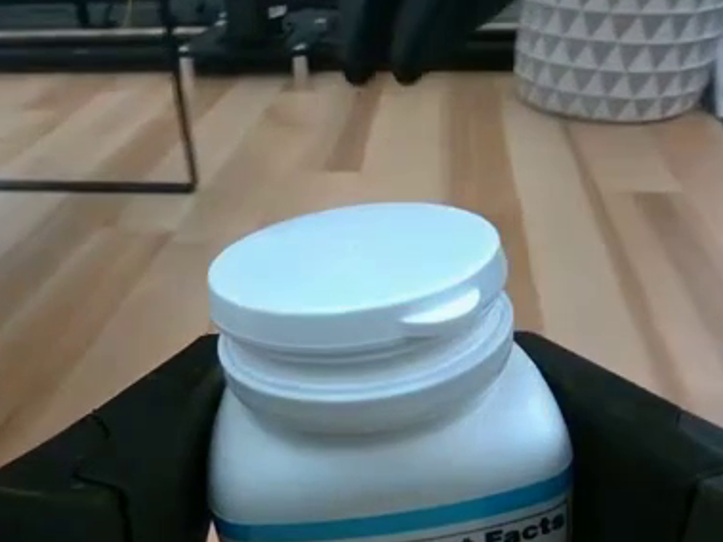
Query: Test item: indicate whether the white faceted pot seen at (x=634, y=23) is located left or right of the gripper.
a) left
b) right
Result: b)
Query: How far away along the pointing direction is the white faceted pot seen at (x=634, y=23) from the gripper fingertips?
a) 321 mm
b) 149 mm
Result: a)
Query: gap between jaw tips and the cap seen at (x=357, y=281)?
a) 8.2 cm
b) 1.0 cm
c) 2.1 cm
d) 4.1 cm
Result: d)
